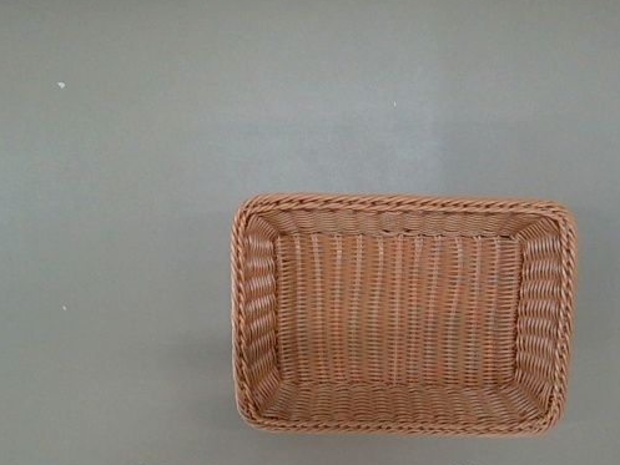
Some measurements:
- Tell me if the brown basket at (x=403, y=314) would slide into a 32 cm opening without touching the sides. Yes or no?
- Yes.
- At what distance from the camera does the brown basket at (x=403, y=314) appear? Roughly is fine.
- 54 cm.
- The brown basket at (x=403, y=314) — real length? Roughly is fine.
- 34 cm.
